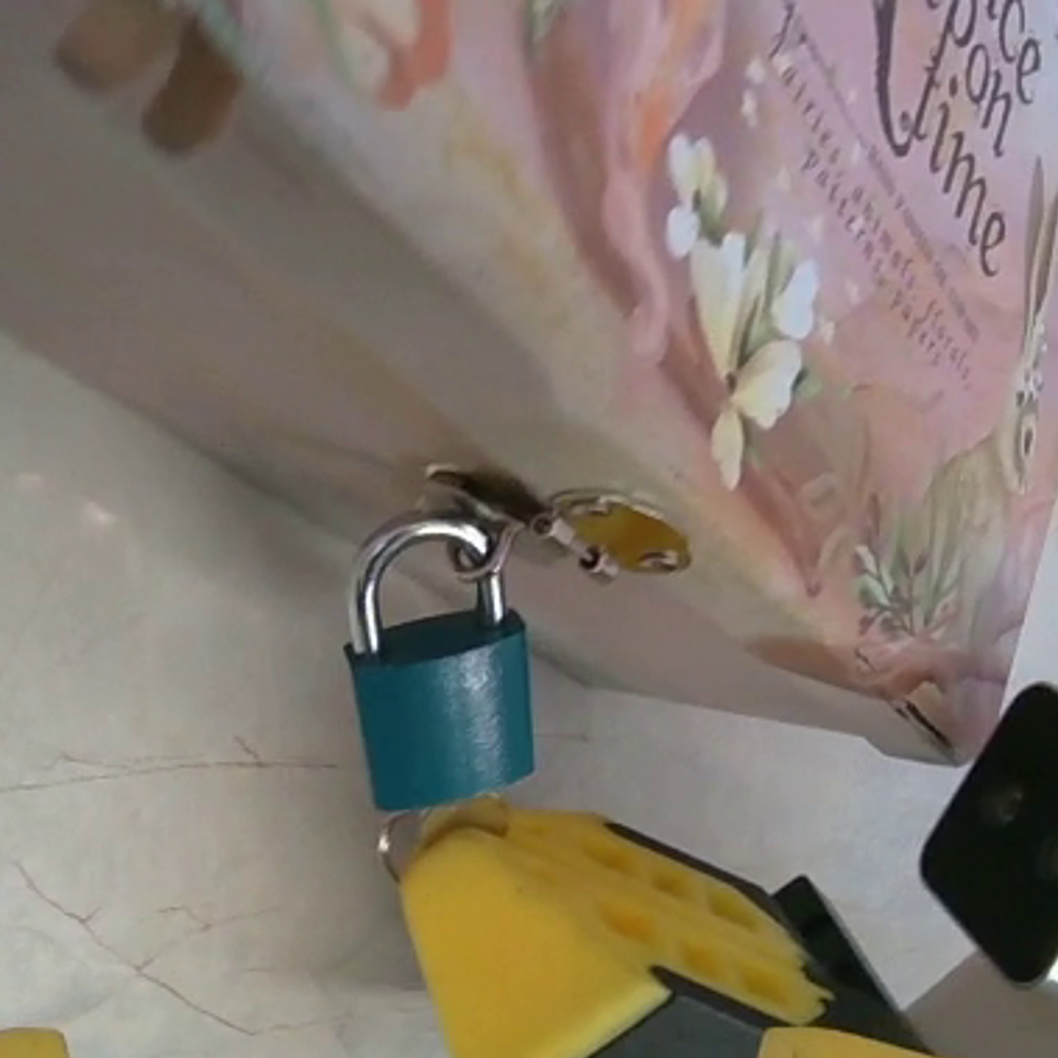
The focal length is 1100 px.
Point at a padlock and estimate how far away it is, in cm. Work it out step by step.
Pixel: (442, 685)
Edges: (411, 514), (464, 797)
Span in the image = √((464 − 411)² + (797 − 514)²) = 288 px
True span ≈ 3.9 cm
Distance = focal length × true span / span in the image = 1100 × 3.9 / 288 = 14.9 cm
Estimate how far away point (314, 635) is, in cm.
19.6
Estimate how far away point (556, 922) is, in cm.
15.2
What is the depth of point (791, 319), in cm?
13.1
